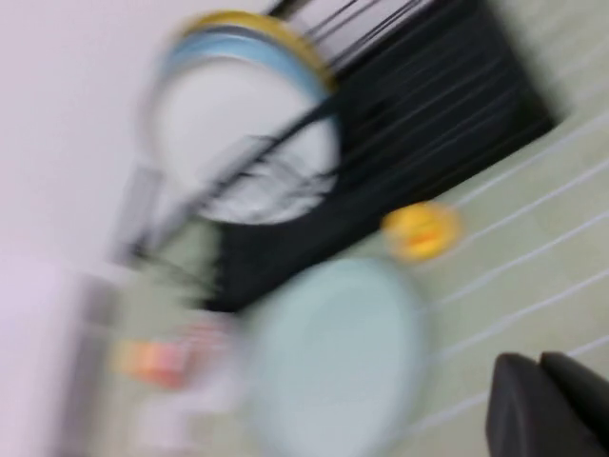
Question: closer one? point (264,22) / point (213,289)
Reply in plain English.
Answer: It looks like point (264,22) is nearer.

Question: What's the distance between the rack seen at (428,125) and the plate seen at (333,351)? Round it. Reply in plain English.
Answer: Around 0.22 m.

Question: Which is at a greater distance from the camera, the plate seen at (333,351) or point (49,84)? Reply in plain English.
Answer: Point (49,84).

Question: Of the two, point (590,89) and the rack seen at (428,125), which one is farther back? Reply in plain English.
Answer: I think the rack seen at (428,125).

Question: Estimate the camera's range to point (105,165). Round it. Reply in plain English.
Answer: Maybe 0.83 m.

Question: 0.26 m: is point (402,186) farther than that from the camera? Return a boolean.
Answer: true

Question: Is the gap between the camera and point (571,192) smaller than 0.6 m? Return a boolean.
Answer: true

